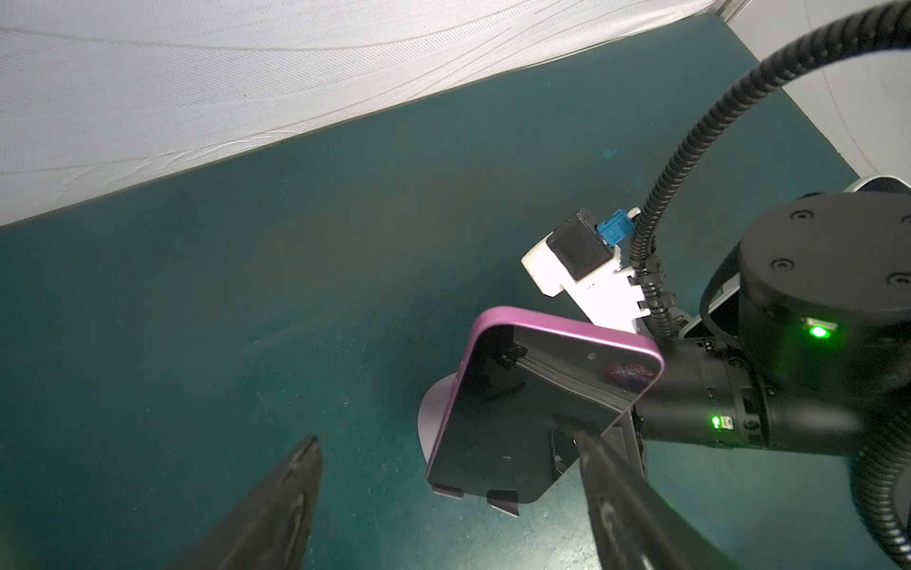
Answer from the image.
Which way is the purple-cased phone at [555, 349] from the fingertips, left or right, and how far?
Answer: right by 3.9cm
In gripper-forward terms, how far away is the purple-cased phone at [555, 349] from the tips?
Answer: 3.2cm
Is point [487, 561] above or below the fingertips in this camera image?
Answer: below
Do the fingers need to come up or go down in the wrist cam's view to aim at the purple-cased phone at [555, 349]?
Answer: up
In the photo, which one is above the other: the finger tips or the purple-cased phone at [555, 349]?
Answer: the purple-cased phone at [555, 349]
